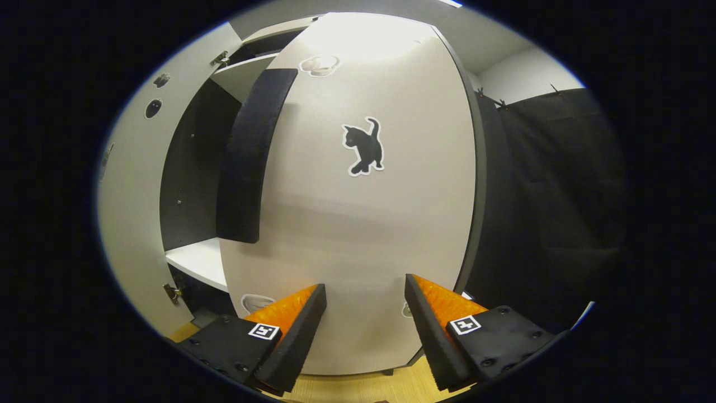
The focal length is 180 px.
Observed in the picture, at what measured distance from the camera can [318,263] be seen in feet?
0.468

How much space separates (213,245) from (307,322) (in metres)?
0.387

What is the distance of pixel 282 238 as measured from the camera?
137 millimetres

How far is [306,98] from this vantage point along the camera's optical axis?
13.4cm

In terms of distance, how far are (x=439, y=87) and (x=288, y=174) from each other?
0.684ft

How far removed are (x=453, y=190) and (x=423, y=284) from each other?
10.5 centimetres

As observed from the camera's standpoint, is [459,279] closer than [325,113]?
No

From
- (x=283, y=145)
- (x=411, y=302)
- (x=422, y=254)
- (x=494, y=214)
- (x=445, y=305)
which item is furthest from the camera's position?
(x=494, y=214)

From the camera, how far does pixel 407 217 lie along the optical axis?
15.2 centimetres

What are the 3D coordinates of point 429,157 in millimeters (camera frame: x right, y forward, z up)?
(67, 154, 52)

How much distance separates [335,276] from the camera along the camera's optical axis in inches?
5.71

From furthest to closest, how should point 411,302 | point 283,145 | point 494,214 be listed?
point 494,214, point 283,145, point 411,302

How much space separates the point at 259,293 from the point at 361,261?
110mm

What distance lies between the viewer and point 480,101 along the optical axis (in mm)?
702

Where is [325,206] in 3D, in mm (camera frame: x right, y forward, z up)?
(-27, 142, 0)

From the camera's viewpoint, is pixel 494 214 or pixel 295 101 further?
pixel 494 214

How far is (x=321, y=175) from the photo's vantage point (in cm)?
14.0

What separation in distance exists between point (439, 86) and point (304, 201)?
0.219 m

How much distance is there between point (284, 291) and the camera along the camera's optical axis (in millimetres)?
139

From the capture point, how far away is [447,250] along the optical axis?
16.0cm

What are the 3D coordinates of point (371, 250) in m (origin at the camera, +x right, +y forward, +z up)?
(0.010, 0.149, -0.044)
